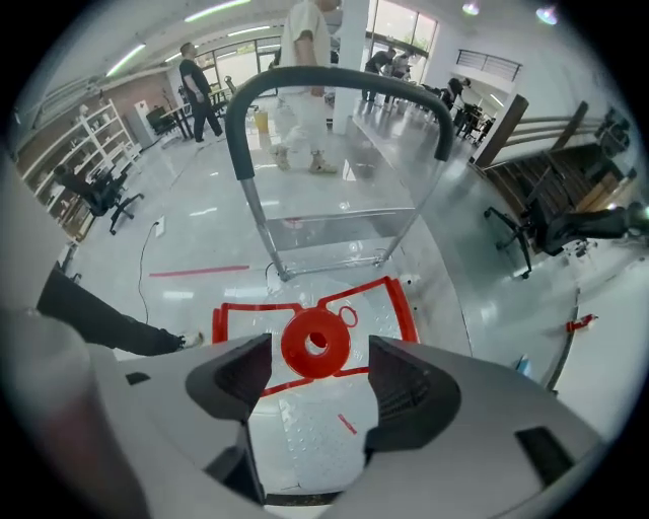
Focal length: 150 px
point (356, 137)/point (325, 270) closer to camera: Point (325, 270)
nearest to cam (point (391, 132)|point (345, 226)): Point (345, 226)
point (386, 316) vs point (355, 134) closest: Point (386, 316)
camera range to point (218, 280): 83.7 centimetres
point (391, 132) ↔ point (356, 137) distance: 49.4 centimetres
